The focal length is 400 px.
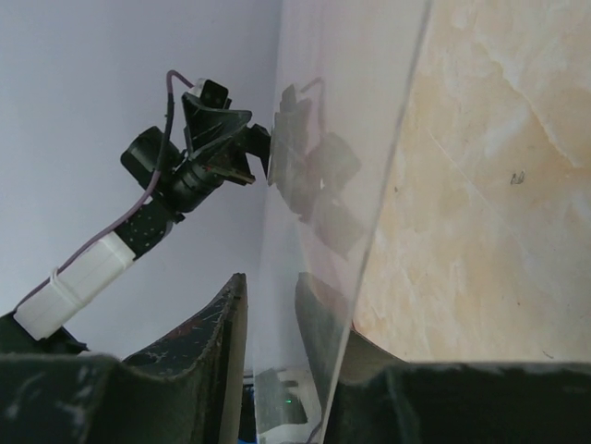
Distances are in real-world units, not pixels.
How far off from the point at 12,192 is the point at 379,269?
728mm

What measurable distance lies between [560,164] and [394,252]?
12.8 cm

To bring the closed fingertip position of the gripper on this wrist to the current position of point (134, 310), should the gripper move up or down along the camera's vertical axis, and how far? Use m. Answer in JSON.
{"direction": "down", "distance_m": 0.174}

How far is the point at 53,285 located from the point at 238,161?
0.299 m

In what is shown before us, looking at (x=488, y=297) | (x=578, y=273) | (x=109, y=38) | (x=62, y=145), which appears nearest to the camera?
(x=578, y=273)

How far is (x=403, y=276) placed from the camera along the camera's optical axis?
230 millimetres

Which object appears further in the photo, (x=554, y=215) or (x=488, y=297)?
(x=488, y=297)

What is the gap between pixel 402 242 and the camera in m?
0.229

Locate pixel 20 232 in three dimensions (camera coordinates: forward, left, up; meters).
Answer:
(0.740, 0.531, -0.020)

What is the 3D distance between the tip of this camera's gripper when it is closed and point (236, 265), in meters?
0.714

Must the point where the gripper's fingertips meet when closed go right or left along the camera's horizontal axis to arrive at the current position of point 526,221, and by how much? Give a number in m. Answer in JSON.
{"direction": "right", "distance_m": 0.086}

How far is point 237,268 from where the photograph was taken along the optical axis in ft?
2.800

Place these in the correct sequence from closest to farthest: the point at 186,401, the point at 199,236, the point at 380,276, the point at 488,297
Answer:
the point at 186,401 → the point at 488,297 → the point at 380,276 → the point at 199,236

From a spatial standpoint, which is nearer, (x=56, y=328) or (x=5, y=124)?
(x=56, y=328)

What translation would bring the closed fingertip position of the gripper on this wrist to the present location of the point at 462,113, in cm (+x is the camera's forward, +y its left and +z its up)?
(1.7, -7.9, 6.6)

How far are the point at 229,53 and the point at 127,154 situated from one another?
0.260 metres

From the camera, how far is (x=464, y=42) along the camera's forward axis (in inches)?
6.38

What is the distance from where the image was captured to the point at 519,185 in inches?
5.31

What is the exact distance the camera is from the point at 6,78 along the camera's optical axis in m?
0.624

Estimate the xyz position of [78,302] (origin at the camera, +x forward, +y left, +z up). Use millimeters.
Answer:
(523, 294, -108)

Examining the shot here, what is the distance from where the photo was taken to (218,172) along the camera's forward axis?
1.565ft

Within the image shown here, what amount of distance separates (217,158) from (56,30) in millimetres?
390

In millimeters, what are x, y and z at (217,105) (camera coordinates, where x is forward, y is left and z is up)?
(557, 110, 163)

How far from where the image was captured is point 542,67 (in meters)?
0.123

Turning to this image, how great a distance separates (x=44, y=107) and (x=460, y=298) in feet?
2.380

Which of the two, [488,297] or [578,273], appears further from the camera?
[488,297]

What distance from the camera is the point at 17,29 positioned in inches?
23.52
